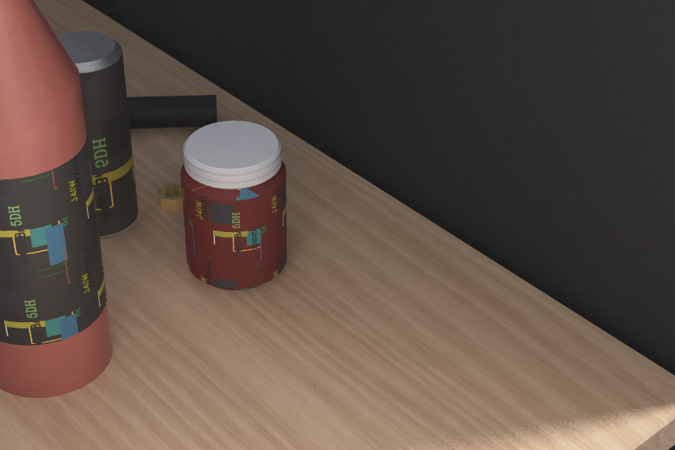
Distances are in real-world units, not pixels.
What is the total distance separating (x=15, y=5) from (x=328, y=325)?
0.922 feet

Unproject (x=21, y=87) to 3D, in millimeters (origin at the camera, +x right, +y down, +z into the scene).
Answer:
(-153, -67, 577)

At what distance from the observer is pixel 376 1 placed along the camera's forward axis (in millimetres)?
812

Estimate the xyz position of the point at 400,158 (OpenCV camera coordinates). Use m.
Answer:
(0.045, -0.048, 0.857)

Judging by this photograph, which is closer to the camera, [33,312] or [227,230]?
[33,312]

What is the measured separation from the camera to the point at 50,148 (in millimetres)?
599

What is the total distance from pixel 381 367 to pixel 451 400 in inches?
1.89

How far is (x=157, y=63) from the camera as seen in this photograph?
1.019m

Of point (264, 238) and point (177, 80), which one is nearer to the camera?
point (264, 238)

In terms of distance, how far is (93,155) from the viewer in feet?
2.518

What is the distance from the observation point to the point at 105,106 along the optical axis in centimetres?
75.2

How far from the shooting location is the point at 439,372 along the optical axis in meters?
0.707

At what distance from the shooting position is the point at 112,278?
77.5 cm

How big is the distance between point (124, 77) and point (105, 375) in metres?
0.194

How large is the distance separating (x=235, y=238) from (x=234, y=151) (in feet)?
0.176

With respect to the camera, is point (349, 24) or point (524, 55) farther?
point (349, 24)

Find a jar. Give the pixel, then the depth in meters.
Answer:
(234, 204), 0.721 meters

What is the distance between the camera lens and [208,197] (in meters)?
0.721
